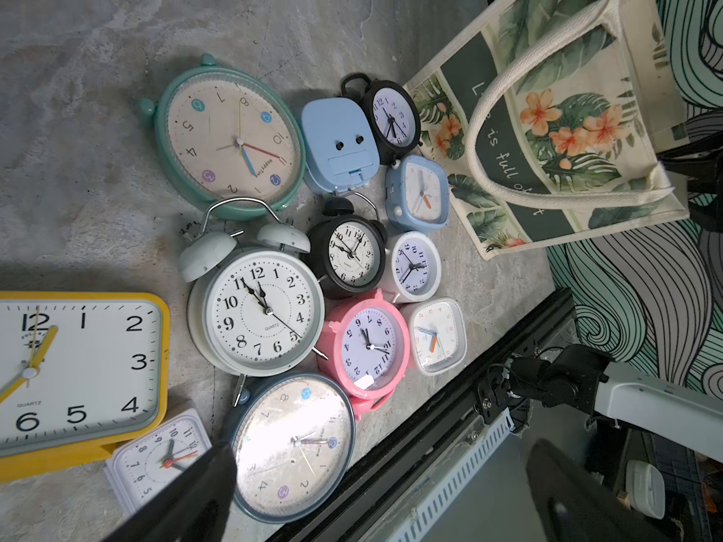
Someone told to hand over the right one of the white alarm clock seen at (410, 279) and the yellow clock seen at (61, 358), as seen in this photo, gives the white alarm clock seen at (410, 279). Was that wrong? no
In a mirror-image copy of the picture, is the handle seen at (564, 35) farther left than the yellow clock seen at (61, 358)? yes
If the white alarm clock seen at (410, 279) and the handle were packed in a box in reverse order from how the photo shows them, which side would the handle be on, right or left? left
